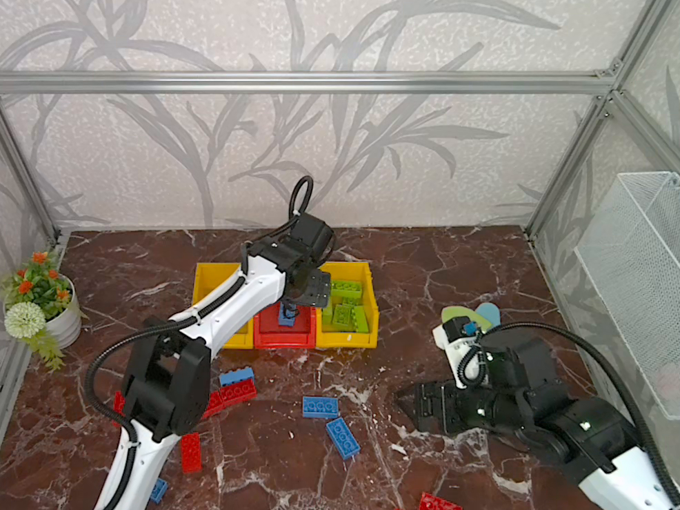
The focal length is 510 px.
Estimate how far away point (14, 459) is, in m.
0.883
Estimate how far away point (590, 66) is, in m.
0.956
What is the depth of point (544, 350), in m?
0.557
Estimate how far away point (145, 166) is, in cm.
113.5
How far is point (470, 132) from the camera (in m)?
1.073
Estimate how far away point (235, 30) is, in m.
0.906
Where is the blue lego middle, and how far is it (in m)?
(323, 407), 0.925 m
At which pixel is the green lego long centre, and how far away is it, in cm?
(348, 317), 103.3 cm
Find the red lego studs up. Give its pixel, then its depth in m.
(192, 464), 0.856 m
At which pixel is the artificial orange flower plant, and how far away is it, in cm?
(36, 297), 92.4 cm
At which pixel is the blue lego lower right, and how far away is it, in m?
(345, 441), 0.878 m
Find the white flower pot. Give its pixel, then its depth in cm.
(66, 325), 95.3 cm
